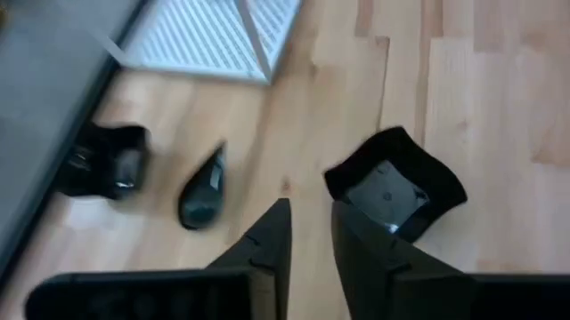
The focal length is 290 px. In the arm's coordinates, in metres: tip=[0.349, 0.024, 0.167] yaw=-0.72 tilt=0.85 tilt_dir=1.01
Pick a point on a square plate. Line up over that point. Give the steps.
Square plate: at (396, 183)
Going straight down, the gripper lands at: (333, 270)
Gap right in the picture ≈ 0.064 m
Gap up in the picture ≈ 0.072 m
Picture right, in the arm's axes = (cos(yaw), sin(yaw)) = (cos(-0.72), sin(-0.72)) = (0.752, -0.659)
Picture up, in the arm's axes = (-sin(yaw), cos(yaw)) = (0.659, 0.752)
Move = gap right × picture right + gap up × picture up = 0.064 × (0.752, -0.659) + 0.072 × (0.659, 0.752) = (0.096, 0.012) m
Target = tip + move = (0.349, 0.024) + (0.096, 0.012) = (0.445, 0.036) m
Length of the move = √(0.096² + 0.012²) = 0.097 m
Lined up before the move (within 0.02 m)? 0.097 ≥ 0.02, so no
